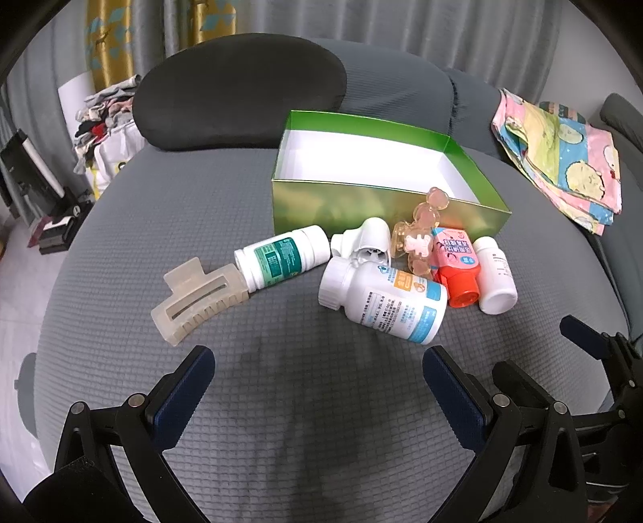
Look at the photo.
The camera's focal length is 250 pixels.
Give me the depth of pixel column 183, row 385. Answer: 7.8 cm.
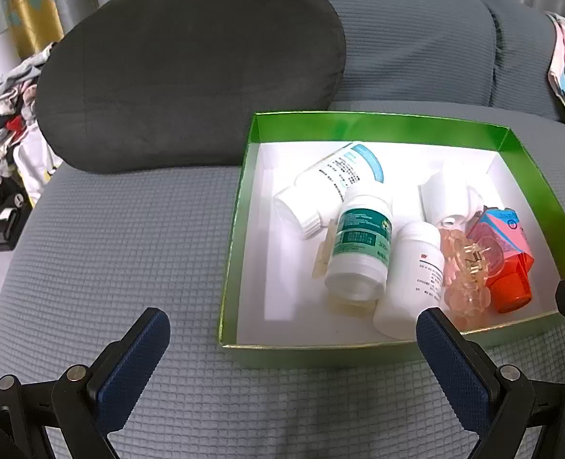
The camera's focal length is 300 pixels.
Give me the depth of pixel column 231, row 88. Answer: 26.7 cm.
